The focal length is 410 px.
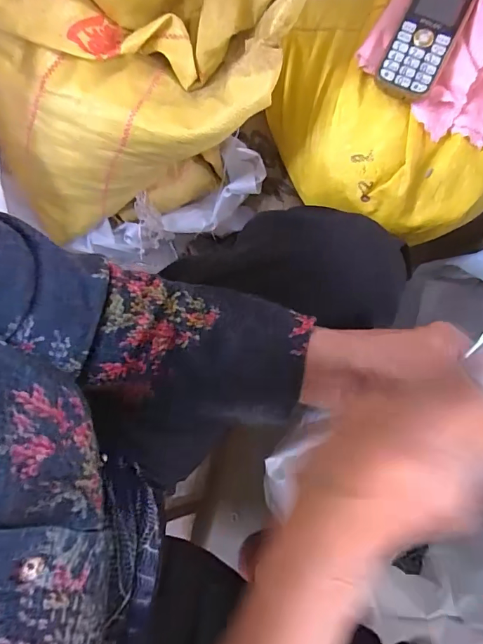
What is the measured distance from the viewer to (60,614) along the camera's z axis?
228 millimetres

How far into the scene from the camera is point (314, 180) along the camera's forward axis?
1.384 ft

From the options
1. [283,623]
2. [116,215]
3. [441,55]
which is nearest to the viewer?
[283,623]

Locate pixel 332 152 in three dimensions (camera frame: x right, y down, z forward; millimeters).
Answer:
(96, -178, 398)

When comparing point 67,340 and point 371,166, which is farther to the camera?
point 371,166

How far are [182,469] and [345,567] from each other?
250 millimetres

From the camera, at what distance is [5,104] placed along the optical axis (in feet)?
1.277

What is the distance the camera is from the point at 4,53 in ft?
1.156

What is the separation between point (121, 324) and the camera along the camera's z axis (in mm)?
303

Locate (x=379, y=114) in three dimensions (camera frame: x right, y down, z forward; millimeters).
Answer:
(142, -215, 383)

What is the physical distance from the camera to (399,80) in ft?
1.178

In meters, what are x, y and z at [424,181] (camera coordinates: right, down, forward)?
(0.192, -0.148, 0.390)

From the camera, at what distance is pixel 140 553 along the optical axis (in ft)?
1.172

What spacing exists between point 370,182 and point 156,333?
26.2 centimetres

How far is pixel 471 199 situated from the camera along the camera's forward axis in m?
0.387

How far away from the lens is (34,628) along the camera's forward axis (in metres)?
0.216

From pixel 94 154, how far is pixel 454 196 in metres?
0.361

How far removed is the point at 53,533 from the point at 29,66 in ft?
1.176

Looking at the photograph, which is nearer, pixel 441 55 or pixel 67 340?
pixel 67 340

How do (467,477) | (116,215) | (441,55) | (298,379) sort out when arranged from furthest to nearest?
(116,215) > (441,55) > (298,379) > (467,477)

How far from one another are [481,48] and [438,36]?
48 mm

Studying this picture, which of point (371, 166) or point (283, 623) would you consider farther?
point (371, 166)

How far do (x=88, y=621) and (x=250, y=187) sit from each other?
409mm
